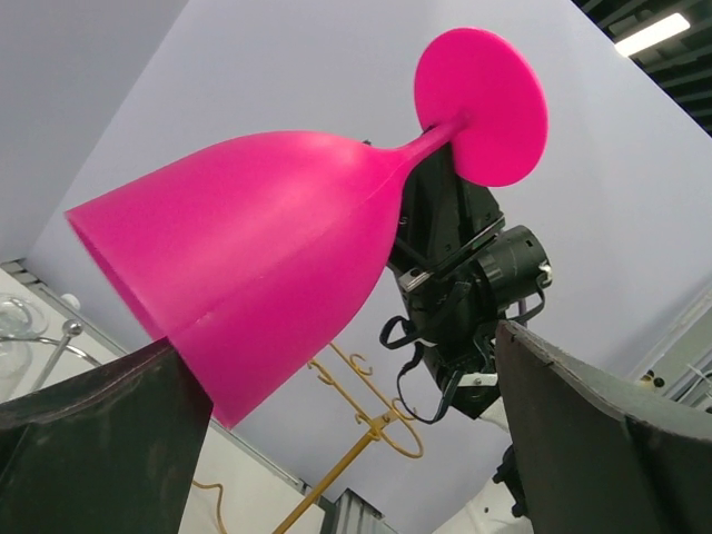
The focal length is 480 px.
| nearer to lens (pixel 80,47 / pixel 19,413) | pixel 19,413 |
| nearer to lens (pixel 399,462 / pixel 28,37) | pixel 28,37 |
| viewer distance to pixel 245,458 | 82.4 cm |
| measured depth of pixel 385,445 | 90.3 cm |
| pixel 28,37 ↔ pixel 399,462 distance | 85.9 cm |
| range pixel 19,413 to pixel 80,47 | 73.1 cm |
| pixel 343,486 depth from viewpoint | 92.8 cm |
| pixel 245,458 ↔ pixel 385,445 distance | 25.7 cm |
